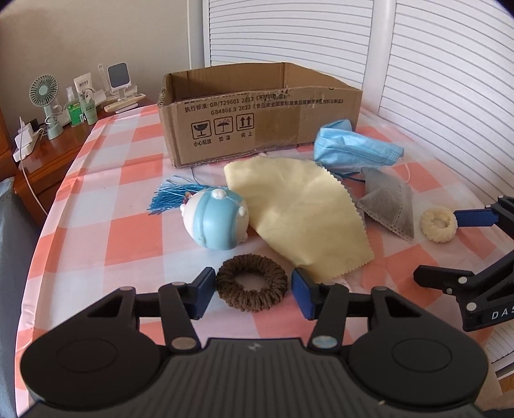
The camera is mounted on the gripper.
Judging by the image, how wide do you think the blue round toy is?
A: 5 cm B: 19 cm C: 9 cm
A
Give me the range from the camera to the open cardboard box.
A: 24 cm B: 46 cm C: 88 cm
A
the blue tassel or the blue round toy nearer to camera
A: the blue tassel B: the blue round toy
B
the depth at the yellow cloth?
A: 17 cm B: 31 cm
A
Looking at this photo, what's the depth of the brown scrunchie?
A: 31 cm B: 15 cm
B
